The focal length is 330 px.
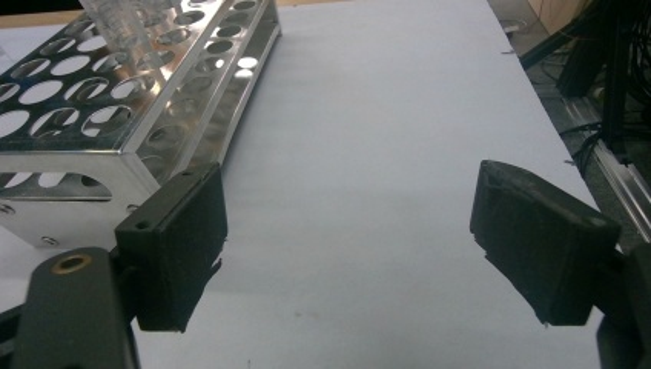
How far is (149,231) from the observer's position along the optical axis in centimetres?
6.6

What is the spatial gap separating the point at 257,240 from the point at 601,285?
0.144 m

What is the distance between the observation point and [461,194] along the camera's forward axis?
0.603 feet

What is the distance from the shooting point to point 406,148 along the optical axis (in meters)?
0.211

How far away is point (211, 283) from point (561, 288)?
144mm

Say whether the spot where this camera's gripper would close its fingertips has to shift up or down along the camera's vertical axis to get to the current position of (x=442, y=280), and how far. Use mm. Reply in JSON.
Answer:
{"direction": "down", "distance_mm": 38}

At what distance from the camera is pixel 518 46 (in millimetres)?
1467

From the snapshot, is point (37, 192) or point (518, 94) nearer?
point (37, 192)

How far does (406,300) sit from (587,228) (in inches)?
3.75

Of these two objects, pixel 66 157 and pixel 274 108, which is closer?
pixel 66 157

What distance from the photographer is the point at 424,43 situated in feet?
0.960

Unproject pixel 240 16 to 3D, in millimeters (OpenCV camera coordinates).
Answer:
(-66, -131, 259)

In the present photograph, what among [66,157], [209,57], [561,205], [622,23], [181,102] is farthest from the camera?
[622,23]

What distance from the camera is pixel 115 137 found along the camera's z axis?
129 mm

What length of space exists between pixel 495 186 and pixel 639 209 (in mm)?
1059

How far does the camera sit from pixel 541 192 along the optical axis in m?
0.077

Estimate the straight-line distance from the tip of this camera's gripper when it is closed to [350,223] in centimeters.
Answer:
6.8

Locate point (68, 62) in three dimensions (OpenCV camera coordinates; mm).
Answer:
(-134, -63, 172)

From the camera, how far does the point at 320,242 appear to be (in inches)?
6.82

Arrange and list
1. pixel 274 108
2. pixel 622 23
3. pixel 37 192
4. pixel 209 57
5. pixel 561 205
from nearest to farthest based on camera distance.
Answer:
1. pixel 561 205
2. pixel 37 192
3. pixel 209 57
4. pixel 274 108
5. pixel 622 23

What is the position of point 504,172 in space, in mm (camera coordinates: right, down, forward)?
(47, -3, 87)

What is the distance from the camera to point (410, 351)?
0.442ft

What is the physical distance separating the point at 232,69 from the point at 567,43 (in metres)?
1.246

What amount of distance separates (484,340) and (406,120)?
0.469 feet

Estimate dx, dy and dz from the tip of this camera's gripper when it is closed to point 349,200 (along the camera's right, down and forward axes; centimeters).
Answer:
(0.5, 0.3, 7.7)

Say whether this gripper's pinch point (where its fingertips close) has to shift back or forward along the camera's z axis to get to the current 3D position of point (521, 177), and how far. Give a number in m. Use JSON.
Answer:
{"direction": "back", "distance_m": 0.029}

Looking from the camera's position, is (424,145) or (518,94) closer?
(424,145)
